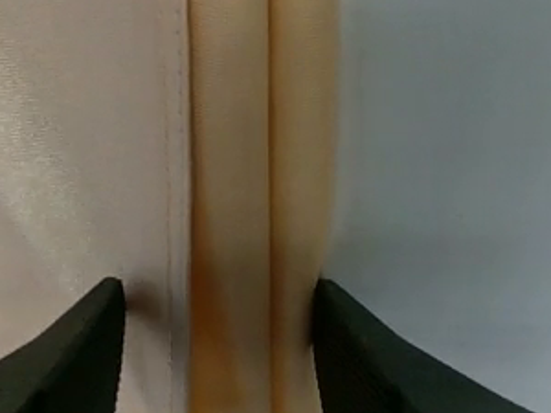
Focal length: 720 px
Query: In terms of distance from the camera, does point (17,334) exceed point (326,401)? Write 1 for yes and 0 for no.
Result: 1
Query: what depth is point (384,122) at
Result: 4.9 inches
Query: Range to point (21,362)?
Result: 3.8 inches
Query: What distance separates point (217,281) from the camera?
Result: 5.6 inches
